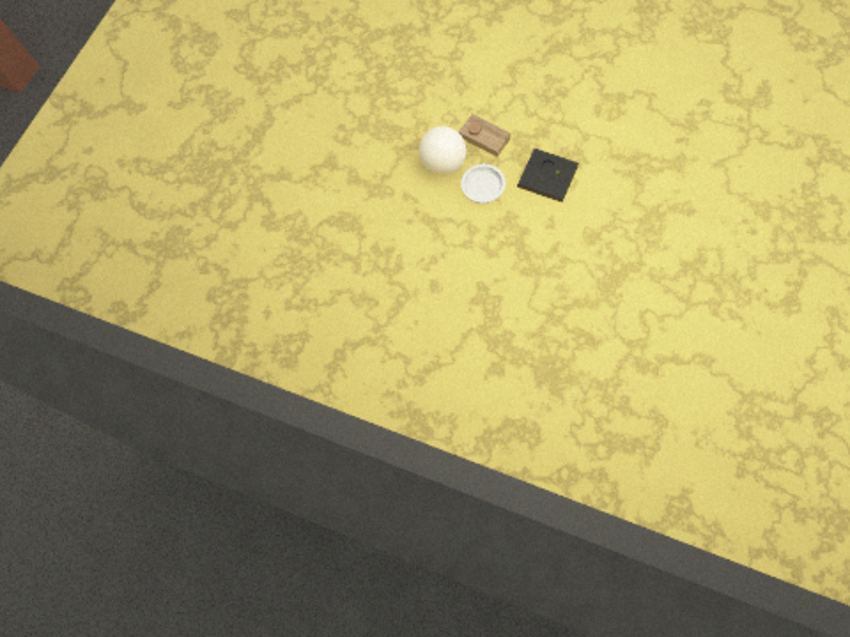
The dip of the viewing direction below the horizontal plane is 68 deg.
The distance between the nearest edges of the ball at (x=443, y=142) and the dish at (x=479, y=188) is 1.1cm.
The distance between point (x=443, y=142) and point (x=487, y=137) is 8.9cm.
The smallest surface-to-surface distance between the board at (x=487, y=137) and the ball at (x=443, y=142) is 1.8cm.
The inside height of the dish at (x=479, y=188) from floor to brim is 0.8cm.
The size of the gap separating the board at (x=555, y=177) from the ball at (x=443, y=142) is 8.2cm.
